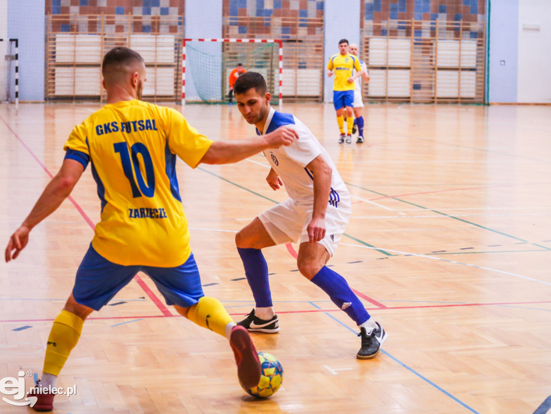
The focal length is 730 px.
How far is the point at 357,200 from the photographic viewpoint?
8.83 metres

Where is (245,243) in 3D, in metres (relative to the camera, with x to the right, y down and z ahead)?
(-0.18, 0.22, 4.37)

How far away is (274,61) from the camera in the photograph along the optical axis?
28.1 metres

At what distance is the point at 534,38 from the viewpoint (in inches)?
1163

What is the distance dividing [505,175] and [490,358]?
7.47 metres

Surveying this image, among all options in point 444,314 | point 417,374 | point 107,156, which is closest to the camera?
point 107,156

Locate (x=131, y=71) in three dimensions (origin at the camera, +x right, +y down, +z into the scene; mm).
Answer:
(-623, -585, 3186)

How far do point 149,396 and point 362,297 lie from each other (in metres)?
1.98

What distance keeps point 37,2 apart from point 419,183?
20.6 meters

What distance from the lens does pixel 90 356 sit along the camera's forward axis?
151 inches

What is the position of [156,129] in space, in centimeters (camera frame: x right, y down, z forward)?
(-51, -33, 312)

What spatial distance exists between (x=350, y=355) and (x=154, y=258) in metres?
1.37

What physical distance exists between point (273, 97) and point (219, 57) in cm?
254

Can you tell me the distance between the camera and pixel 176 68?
27.5m

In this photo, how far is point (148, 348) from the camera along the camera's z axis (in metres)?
3.98

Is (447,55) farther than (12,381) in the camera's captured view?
Yes

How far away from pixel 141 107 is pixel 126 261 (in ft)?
2.18

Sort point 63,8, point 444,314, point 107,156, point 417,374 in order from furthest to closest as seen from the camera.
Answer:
1. point 63,8
2. point 444,314
3. point 417,374
4. point 107,156

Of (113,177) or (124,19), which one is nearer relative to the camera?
(113,177)

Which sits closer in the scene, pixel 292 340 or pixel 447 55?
pixel 292 340

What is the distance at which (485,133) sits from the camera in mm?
17449

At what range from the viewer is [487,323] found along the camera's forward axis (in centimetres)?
444

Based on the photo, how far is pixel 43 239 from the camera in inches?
260
